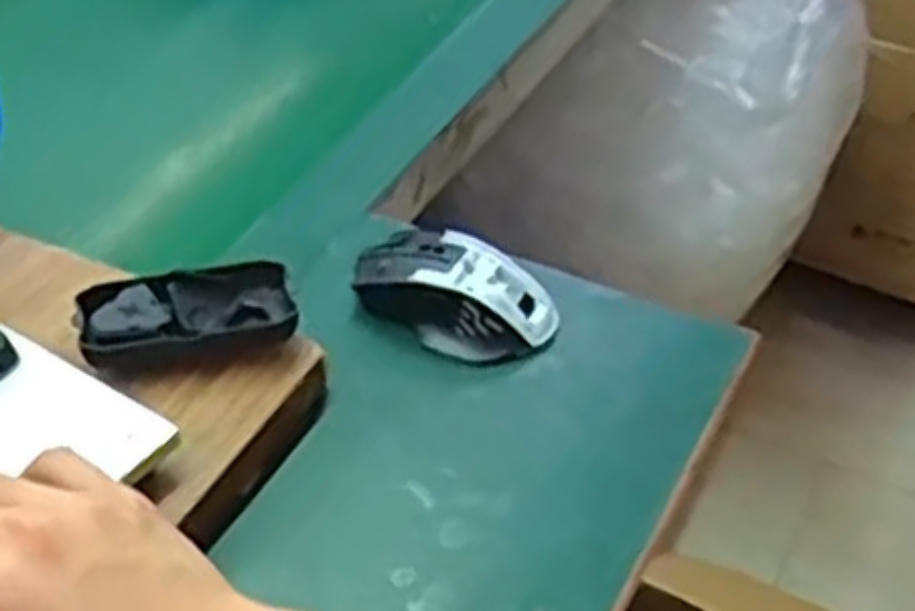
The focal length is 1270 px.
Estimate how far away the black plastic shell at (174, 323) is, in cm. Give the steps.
Endpoints: (78, 336), (294, 297)
Real span ≈ 11.2 cm
Apparent span = sqrt((294 - 78)^2 + (336 - 297)^2) = 219 px
Depth = focal length * real span / apparent span = 1270 * 11.2 / 219 = 64.9 cm
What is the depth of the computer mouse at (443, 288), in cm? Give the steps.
Endpoints: (374, 244), (546, 348)
Real span ≈ 11.0 cm
Apparent span = sqrt((546 - 374)^2 + (348 - 244)^2) = 201 px
Depth = focal length * real span / apparent span = 1270 * 11.0 / 201 = 69.5 cm
